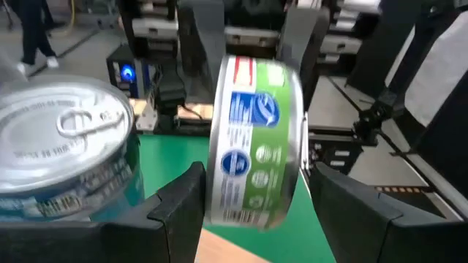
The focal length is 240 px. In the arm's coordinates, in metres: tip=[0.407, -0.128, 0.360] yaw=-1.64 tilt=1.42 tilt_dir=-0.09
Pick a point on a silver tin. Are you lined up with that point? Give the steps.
Silver tin: at (276, 215)
Going straight down, the gripper lands at: (258, 175)
Error right in the image ≈ 0.008 m
Error up in the image ≈ -0.016 m
Image right, in the arm's axes = (cos(yaw), sin(yaw)) = (cos(-1.64), sin(-1.64)) = (-0.069, -0.998)
Image up, in the arm's axes = (-sin(yaw), cos(yaw)) = (0.998, -0.069)
Move = error right * image right + error up * image up = 0.008 * (-0.069, -0.998) + (-0.016) * (0.998, -0.069) = (-0.017, -0.007) m
New position = tip + move = (0.407, -0.128) + (-0.017, -0.007) = (0.390, -0.135) m
Distance to move = sqrt((-0.017)^2 + (-0.007)^2) = 0.018 m
Lined up (within 0.02 m)? 0.018 < 0.02, so yes
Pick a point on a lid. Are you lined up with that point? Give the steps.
Lid: at (67, 115)
Going straight down, the gripper lands at: (258, 175)
Error right in the image ≈ -0.105 m
Error up in the image ≈ 0.032 m
Image right, in the arm's axes = (cos(yaw), sin(yaw)) = (cos(-1.64), sin(-1.64)) = (-0.069, -0.998)
Image up, in the arm's axes = (-sin(yaw), cos(yaw)) = (0.998, -0.069)
Move = error right * image right + error up * image up = -0.105 * (-0.069, -0.998) + 0.032 * (0.998, -0.069) = (0.039, 0.103) m
New position = tip + move = (0.407, -0.128) + (0.039, 0.103) = (0.446, -0.025) m
Distance to move = sqrt(0.039^2 + 0.103^2) = 0.110 m
Lined up (within 0.02 m)? 0.110 >= 0.02, so no
